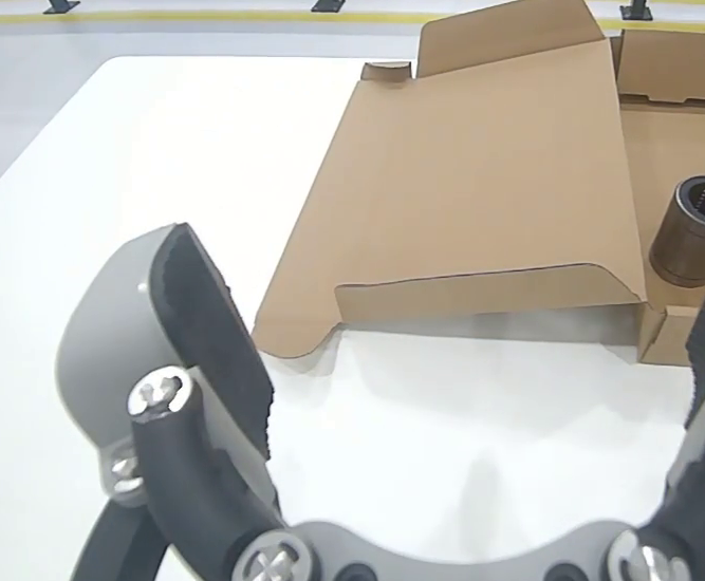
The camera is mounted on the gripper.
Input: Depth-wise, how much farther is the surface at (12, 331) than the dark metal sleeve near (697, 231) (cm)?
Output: 14.6 cm more distance.
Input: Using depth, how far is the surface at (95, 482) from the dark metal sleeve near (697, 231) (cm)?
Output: ~41.5 cm
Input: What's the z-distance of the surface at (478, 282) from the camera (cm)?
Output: Approximately 28.6 cm.
